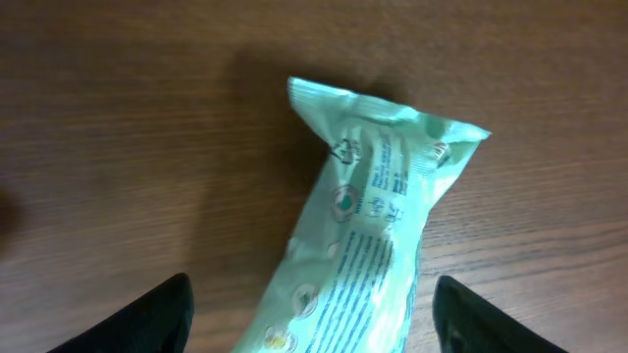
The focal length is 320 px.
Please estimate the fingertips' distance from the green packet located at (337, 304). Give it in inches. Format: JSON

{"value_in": 0.5}

